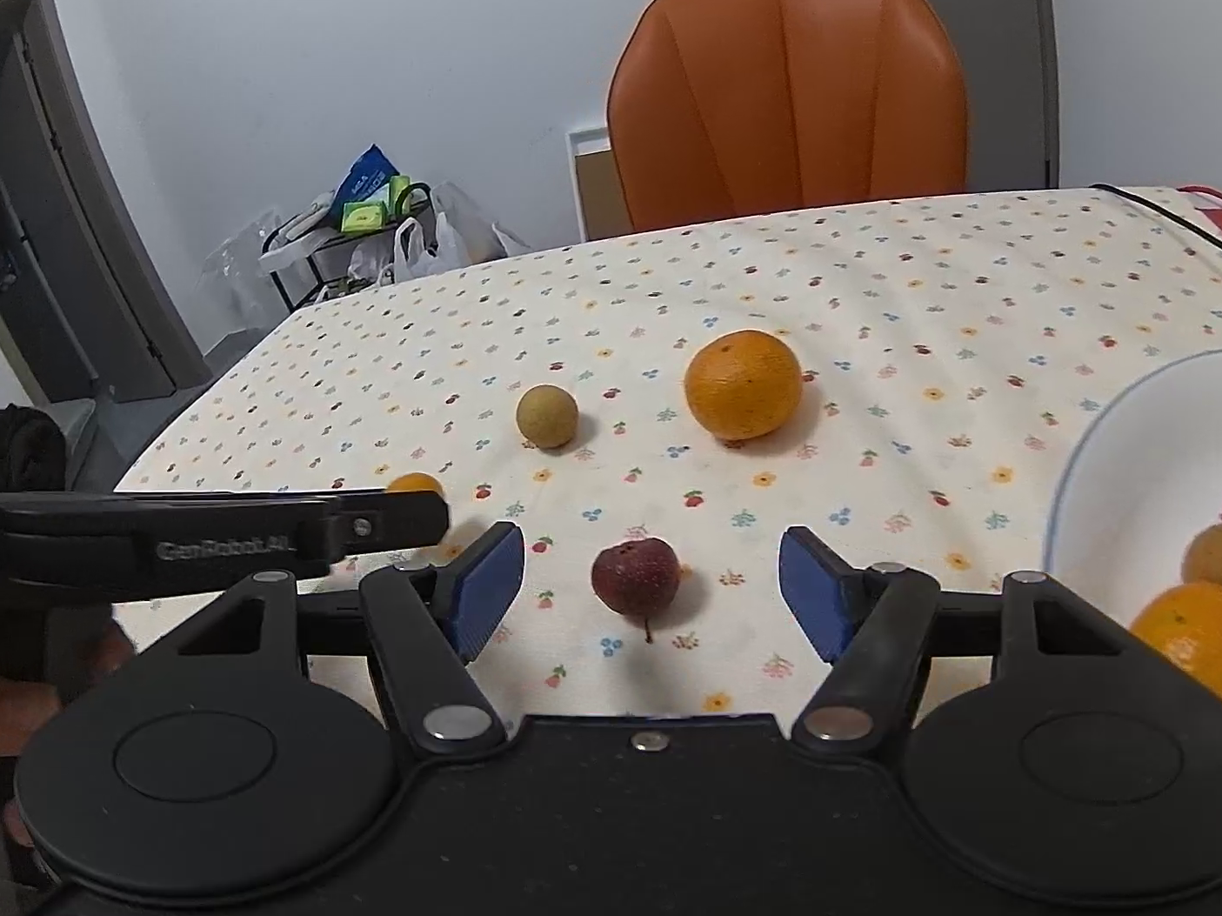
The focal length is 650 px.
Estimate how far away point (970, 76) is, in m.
1.487
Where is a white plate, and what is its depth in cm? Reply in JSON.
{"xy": [1092, 467], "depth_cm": 14.7}
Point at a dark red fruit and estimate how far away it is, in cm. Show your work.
Pixel: (637, 577)
Endpoints: (605, 548), (672, 604)
Size in pixels = √((672 − 605)² + (604 − 548)²) = 87 px
Physical size ≈ 2.6 cm
Distance from the camera = focal length × physical size / size in pixels = 650 × 2.6 / 87 = 19.4 cm
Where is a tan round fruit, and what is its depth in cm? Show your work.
Pixel: (547, 417)
Endpoints: (547, 384), (547, 451)
Size in pixels = 451 − 384 = 67 px
Physical size ≈ 2.8 cm
Distance from the camera = focal length × physical size / size in pixels = 650 × 2.8 / 67 = 27.2 cm
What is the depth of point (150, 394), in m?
2.498
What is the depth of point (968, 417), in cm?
22.7
